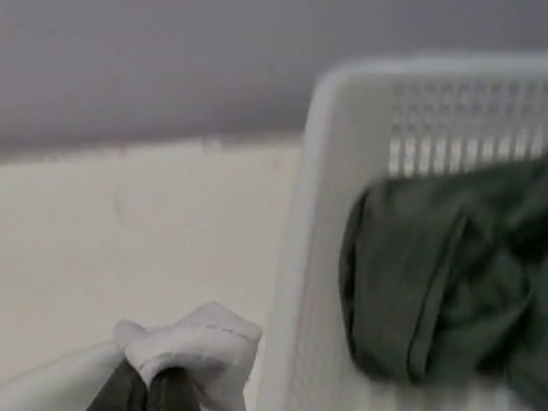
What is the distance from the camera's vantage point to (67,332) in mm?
507

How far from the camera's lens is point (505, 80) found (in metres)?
0.515

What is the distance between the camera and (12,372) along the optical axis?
485 mm

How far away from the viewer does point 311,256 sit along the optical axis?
41.7 centimetres

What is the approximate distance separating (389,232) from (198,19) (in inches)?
10.02

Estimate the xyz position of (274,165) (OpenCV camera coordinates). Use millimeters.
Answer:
(-2, -31, 619)

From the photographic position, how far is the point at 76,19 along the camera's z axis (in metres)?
0.597

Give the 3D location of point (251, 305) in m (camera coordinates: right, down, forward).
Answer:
(-0.016, 0.070, 0.512)

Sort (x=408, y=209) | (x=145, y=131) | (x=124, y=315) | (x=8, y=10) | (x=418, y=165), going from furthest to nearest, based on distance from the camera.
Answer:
(x=145, y=131), (x=8, y=10), (x=418, y=165), (x=124, y=315), (x=408, y=209)

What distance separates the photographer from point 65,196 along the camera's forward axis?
2.013 feet

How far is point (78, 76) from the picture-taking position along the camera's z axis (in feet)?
2.076

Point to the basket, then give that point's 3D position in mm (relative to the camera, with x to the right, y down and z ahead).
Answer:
(319, 303), at (25, 55, 417)

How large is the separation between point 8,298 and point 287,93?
285mm

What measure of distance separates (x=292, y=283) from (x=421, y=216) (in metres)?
0.101

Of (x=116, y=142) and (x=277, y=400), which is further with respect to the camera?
(x=116, y=142)

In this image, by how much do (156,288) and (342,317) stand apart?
147mm

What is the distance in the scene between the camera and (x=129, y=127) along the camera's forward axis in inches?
26.38

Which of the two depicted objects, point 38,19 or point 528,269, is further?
point 38,19
